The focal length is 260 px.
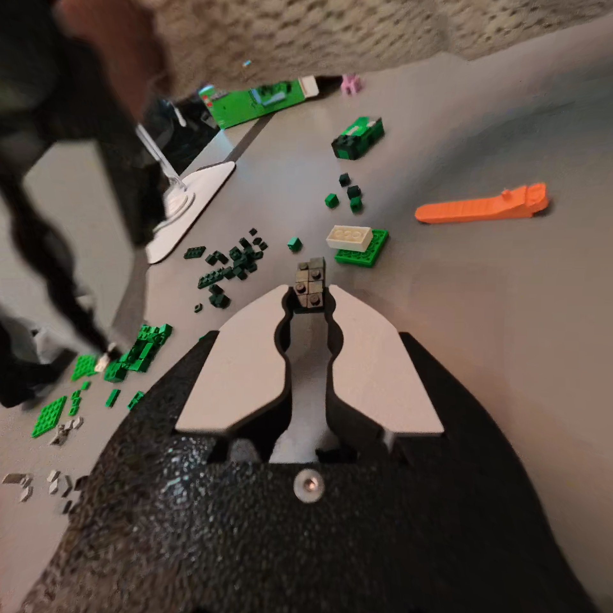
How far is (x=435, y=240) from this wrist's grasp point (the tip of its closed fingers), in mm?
104

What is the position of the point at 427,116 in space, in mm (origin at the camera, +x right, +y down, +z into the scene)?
(124, -195, 264)

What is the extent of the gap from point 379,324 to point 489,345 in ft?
0.245

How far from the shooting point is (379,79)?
14.39 inches

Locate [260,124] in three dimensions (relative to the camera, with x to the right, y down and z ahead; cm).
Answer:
(-9.1, -35.5, 50.3)

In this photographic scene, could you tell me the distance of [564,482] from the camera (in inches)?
3.81

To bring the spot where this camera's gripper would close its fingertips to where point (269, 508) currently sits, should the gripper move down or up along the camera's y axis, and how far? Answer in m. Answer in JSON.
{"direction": "down", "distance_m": 0.045}

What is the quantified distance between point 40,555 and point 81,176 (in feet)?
0.862

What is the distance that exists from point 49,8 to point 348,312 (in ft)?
0.465

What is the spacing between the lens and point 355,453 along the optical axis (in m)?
0.133

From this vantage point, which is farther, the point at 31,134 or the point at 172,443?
the point at 31,134

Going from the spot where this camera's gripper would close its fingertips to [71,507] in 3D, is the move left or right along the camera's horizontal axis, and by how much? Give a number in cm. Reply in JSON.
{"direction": "left", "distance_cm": 17.8}

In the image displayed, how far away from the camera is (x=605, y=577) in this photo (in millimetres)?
83

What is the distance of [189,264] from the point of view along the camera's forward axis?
32.4cm

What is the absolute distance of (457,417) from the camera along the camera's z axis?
0.066 meters

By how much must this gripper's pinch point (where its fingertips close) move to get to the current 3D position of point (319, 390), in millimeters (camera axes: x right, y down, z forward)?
(8, 61, 15)

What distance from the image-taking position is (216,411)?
0.220ft

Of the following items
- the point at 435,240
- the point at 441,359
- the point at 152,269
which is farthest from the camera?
the point at 152,269

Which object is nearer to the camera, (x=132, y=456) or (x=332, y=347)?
(x=132, y=456)

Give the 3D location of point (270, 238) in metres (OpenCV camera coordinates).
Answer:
(-0.038, -0.072, 0.273)

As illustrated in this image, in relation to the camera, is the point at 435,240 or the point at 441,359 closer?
the point at 441,359

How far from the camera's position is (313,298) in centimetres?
13.1

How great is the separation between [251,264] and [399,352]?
0.658 ft

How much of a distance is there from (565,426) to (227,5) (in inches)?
9.53

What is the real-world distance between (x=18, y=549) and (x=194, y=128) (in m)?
3.842

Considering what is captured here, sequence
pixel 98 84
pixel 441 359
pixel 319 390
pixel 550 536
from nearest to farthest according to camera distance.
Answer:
pixel 550 536 < pixel 98 84 < pixel 441 359 < pixel 319 390

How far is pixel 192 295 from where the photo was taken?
28.0 cm
